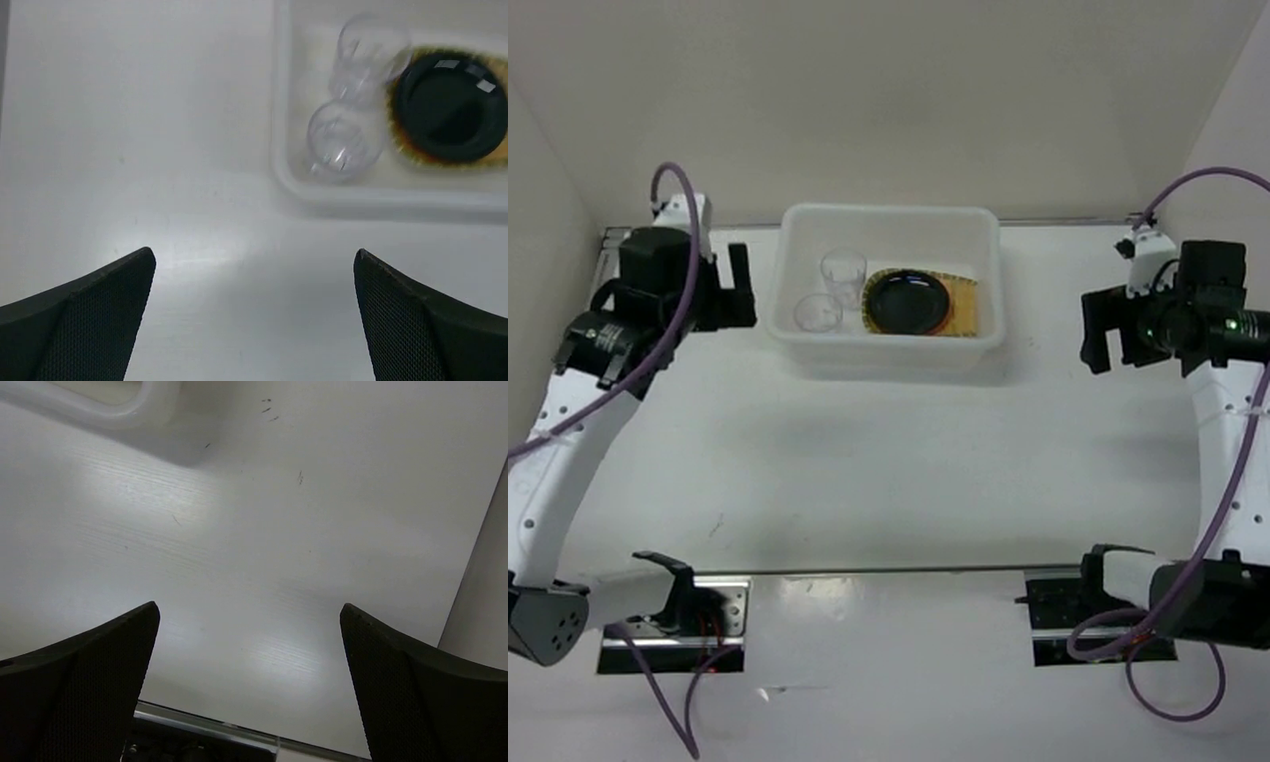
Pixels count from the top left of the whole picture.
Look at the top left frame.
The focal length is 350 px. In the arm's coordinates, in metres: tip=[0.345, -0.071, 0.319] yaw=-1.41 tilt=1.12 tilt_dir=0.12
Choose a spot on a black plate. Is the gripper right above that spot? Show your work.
Black plate: pixel (450, 104)
Going straight down, the gripper lands at: (241, 282)
Gap right in the picture ≈ 0.264 m
Gap up in the picture ≈ 0.227 m
Picture right, in the arm's axes = (cos(yaw), sin(yaw)) = (cos(-1.41), sin(-1.41)) = (0.160, -0.987)
Picture up, in the arm's axes = (-sin(yaw), cos(yaw)) = (0.987, 0.160)
Move = gap right × picture right + gap up × picture up = 0.264 × (0.160, -0.987) + 0.227 × (0.987, 0.160) = (0.266, -0.224) m
New position = tip + move = (0.345, -0.071) + (0.266, -0.224) = (0.611, -0.295) m
Distance to move = √(0.266² + (-0.224)²) = 0.348 m
Lined up (within 0.02 m)? 0.348 ≥ 0.02, so no
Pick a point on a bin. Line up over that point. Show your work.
Bin: pixel (284, 173)
Going straight down, the gripper lands at: (241, 282)
Gap right in the picture ≈ 0.037 m
Gap up in the picture ≈ 0.098 m
Picture right, in the arm's axes = (cos(yaw), sin(yaw)) = (cos(-1.41), sin(-1.41)) = (0.160, -0.987)
Picture up, in the arm's axes = (-sin(yaw), cos(yaw)) = (0.987, 0.160)
Move = gap right × picture right + gap up × picture up = 0.037 × (0.160, -0.987) + 0.098 × (0.987, 0.160) = (0.103, -0.021) m
New position = tip + move = (0.345, -0.071) + (0.103, -0.021) = (0.448, -0.092) m
Distance to move = √(0.103² + (-0.021)²) = 0.105 m
Lined up to begin with (within 0.02 m)? 0.105 ≥ 0.02, so no
